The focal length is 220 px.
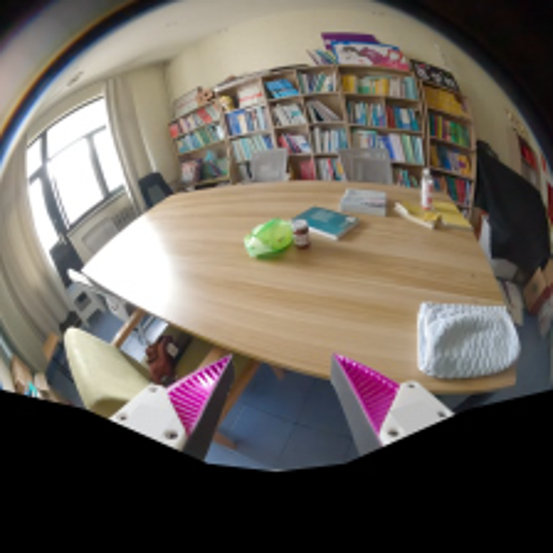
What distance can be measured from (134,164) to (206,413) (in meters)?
2.967

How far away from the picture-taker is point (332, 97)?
5.075 feet

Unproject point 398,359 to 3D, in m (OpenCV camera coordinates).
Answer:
(0.259, 0.176, 0.380)

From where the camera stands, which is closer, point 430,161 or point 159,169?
point 430,161

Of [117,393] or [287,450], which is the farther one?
[287,450]

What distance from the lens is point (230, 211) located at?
1.173 m

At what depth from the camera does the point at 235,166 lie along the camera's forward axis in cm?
243.0

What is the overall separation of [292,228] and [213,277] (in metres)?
0.315

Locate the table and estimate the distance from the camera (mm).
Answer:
(223, 272), 725 mm

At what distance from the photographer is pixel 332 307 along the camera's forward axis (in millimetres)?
529

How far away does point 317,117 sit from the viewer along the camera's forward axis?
1.734 m

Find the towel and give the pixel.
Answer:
(467, 339)

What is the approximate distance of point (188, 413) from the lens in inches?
3.18

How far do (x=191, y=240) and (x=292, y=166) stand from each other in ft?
5.769

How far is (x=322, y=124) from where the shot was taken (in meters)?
1.781

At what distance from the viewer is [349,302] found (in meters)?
0.529

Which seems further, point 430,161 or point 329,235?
point 430,161

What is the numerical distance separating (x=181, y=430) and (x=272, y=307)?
503mm

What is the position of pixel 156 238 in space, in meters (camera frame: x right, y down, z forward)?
(-0.707, -0.223, 1.121)
